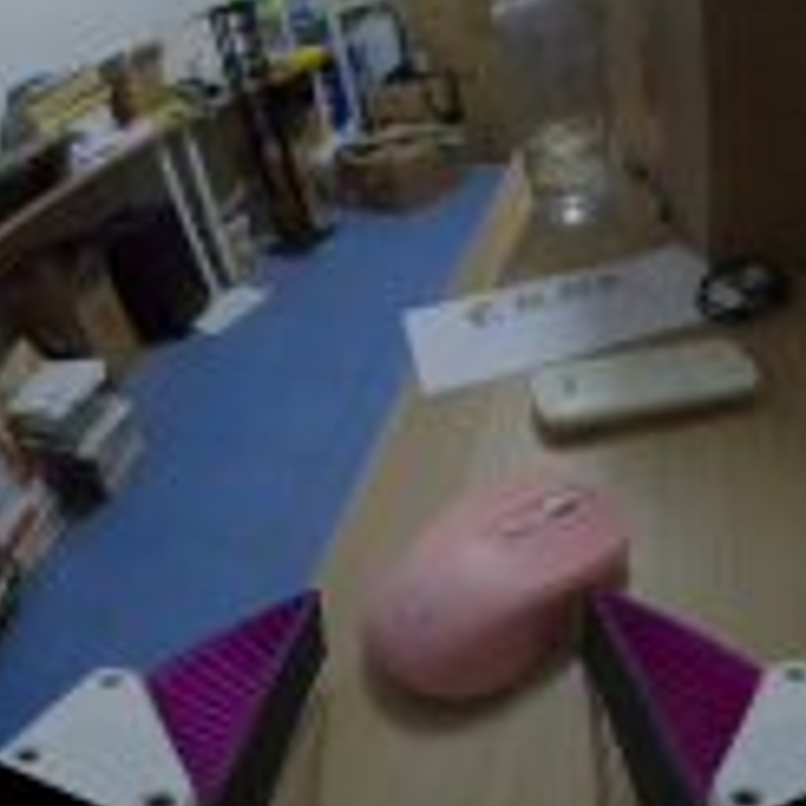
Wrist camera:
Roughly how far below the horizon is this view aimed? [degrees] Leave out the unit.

39

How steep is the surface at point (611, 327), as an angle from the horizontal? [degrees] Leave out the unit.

0

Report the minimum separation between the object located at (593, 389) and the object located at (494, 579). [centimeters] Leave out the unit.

6.0

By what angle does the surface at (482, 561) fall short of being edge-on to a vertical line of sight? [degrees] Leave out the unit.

83

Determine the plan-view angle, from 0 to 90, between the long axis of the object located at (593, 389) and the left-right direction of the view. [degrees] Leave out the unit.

1

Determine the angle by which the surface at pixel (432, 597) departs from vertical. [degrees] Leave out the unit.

70

